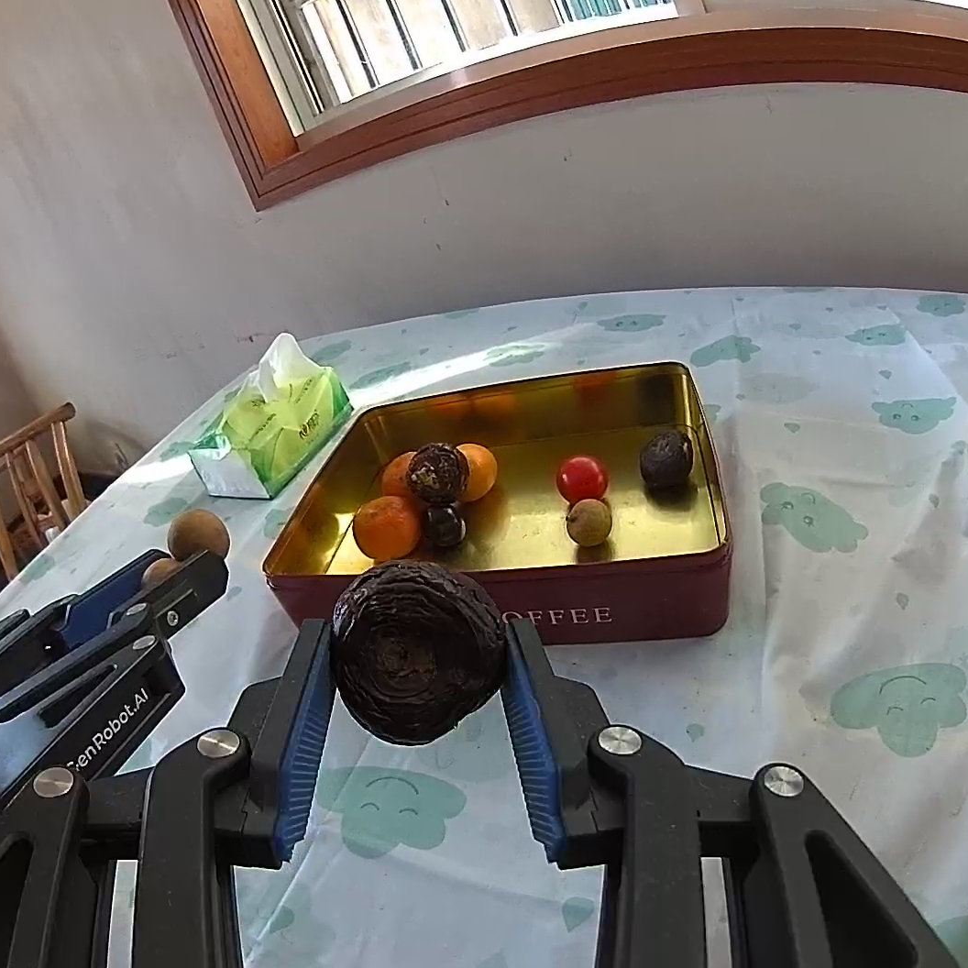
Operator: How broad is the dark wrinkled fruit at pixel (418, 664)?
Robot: Approx. 0.037 metres
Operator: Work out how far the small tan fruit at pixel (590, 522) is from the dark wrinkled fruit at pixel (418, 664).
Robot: Approx. 0.202 metres
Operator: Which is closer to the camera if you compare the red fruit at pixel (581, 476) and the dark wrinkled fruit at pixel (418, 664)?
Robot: The dark wrinkled fruit
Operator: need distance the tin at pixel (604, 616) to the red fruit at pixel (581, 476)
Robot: Approx. 0.102 metres
